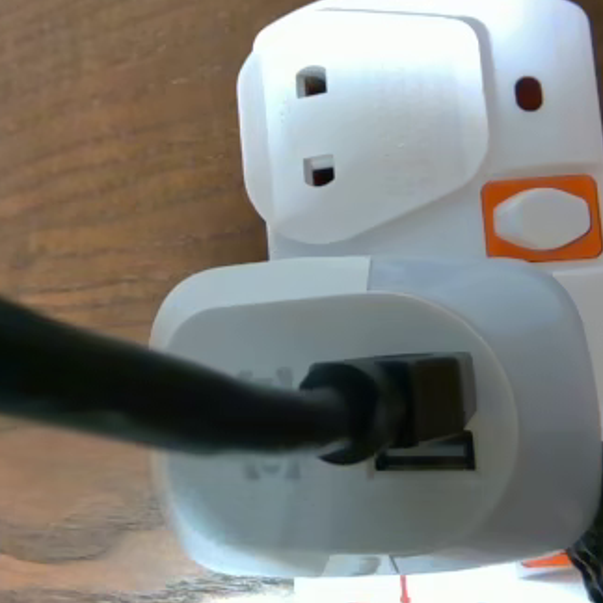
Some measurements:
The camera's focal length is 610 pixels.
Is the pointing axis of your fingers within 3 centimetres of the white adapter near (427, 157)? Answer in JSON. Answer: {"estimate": false}
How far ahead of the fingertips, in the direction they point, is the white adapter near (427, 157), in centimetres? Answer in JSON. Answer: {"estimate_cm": 4.0}
